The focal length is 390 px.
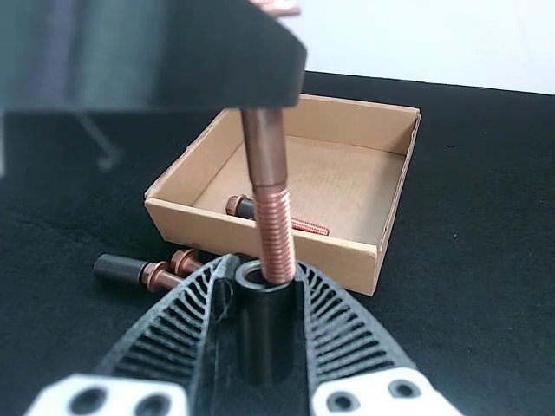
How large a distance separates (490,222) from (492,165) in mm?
67

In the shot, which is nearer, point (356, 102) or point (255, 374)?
point (255, 374)

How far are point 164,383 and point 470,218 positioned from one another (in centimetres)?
25.6

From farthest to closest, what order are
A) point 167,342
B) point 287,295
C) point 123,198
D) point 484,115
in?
point 484,115, point 123,198, point 287,295, point 167,342

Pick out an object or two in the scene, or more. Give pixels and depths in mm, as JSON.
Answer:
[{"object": "sleeved bolt", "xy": [131, 271], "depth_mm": 250}, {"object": "black sleeve", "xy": [264, 339], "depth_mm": 119}]

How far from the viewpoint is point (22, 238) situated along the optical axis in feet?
0.984

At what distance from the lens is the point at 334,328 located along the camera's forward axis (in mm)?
96

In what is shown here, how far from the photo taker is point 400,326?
0.225m

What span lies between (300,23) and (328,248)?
1.019 feet

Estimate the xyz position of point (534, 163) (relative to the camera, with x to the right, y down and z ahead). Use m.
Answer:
(0.202, -0.037, 0.319)

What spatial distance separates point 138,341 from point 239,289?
1.32 inches

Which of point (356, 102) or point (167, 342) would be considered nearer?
point (167, 342)

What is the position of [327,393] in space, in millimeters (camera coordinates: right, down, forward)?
(8, 35, 75)

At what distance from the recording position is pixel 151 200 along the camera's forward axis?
25.7 centimetres

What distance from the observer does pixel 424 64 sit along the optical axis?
41.4cm

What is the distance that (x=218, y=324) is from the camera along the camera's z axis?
4.08 inches

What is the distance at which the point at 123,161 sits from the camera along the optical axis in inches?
14.34

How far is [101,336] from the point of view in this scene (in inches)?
9.24
